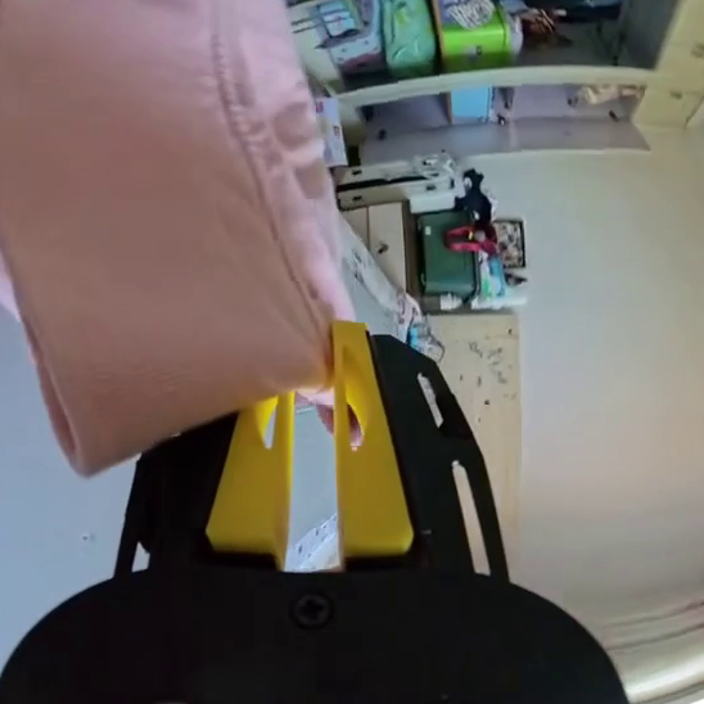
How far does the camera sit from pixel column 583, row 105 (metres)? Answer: Roughly 2.34 metres from the viewpoint.
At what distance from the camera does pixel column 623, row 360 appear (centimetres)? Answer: Approximately 233 centimetres.
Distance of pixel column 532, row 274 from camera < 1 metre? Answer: No
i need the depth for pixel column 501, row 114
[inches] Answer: About 103 inches.
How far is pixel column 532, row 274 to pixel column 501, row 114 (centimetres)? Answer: Somewhere around 145 centimetres.
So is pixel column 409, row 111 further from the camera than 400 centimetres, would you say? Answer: No
